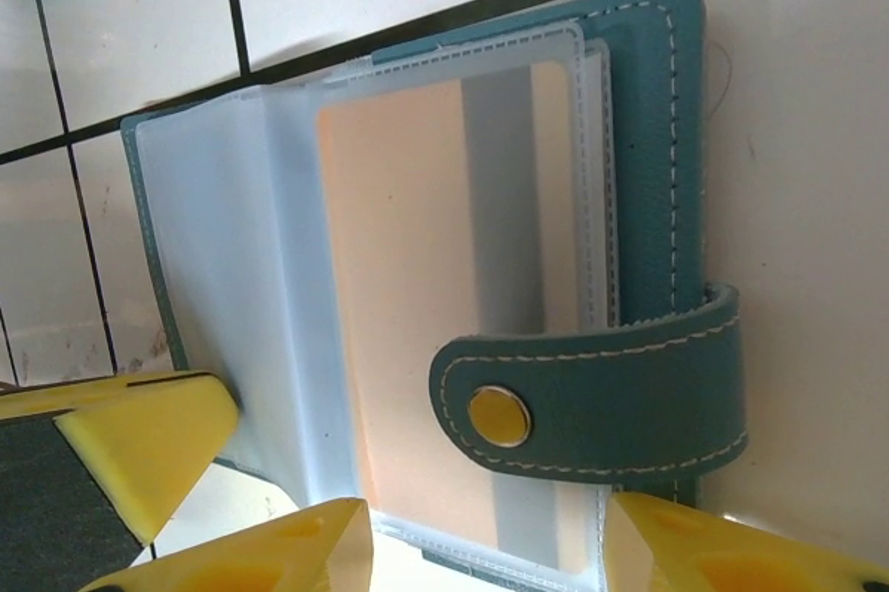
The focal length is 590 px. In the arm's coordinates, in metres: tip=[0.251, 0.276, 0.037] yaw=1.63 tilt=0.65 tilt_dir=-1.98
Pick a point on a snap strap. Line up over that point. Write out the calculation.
Snap strap: pixel (624, 395)
Spot straight below the gripper: (522, 498)
Offset right in the picture ≈ 0.022 m
Offset up in the picture ≈ 0.026 m
Picture right, in the arm's axes = (cos(yaw), sin(yaw)) = (cos(1.63), sin(1.63)) = (-0.059, 0.998)
Picture up, in the arm's axes = (-sin(yaw), cos(yaw)) = (-0.998, -0.059)
Move = offset right * picture right + offset up * picture up = 0.022 * (-0.059, 0.998) + 0.026 * (-0.998, -0.059) = (-0.027, 0.020) m
Goal = tip + move = (0.251, 0.276) + (-0.027, 0.020) = (0.224, 0.296) m
Distance to move = sqrt((-0.027)^2 + 0.020^2) = 0.034 m
Already lined up (within 0.02 m)? 0.034 >= 0.02, so no
